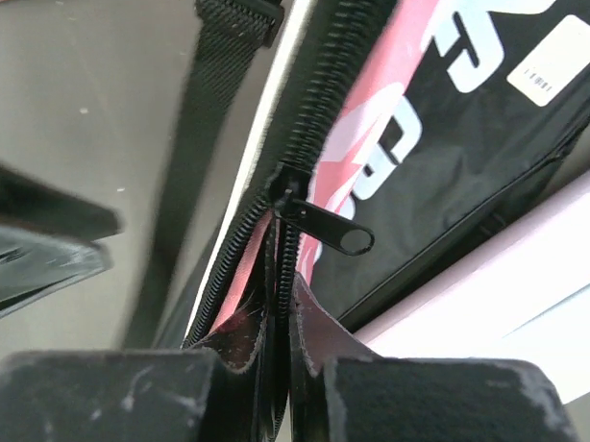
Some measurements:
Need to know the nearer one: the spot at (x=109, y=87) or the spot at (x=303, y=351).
The spot at (x=303, y=351).

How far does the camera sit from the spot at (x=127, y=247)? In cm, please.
39.6 cm.

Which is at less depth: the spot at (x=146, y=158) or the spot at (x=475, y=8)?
The spot at (x=475, y=8).

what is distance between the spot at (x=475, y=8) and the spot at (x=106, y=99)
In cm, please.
34.4 cm.

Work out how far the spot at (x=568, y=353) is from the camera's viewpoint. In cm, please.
28.1 cm.

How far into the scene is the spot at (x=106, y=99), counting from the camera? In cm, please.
37.8 cm.

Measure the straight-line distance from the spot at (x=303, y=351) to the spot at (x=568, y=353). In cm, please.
30.1 cm.

